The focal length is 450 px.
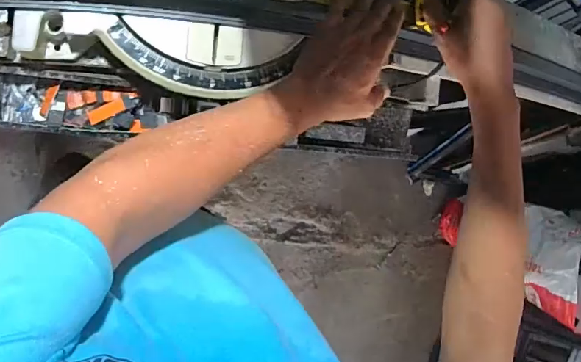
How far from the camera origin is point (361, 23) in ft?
1.55

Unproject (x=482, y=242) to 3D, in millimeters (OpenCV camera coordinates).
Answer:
(186, 57, 401)

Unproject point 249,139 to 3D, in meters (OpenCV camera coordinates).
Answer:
(-0.035, -0.035, 0.383)

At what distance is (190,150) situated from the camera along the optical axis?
0.33 meters

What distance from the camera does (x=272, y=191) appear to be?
147.4 cm

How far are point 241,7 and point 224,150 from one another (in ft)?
0.65

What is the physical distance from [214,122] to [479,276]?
28.1 centimetres

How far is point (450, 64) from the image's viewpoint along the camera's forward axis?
0.42 m

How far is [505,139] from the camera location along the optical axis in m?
0.40

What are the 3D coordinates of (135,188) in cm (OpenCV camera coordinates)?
(-10.4, 0.5, 29.2)

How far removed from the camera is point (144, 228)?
315mm

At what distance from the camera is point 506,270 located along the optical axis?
15.11 inches

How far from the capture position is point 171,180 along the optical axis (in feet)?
1.04

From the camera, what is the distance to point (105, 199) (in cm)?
27.4
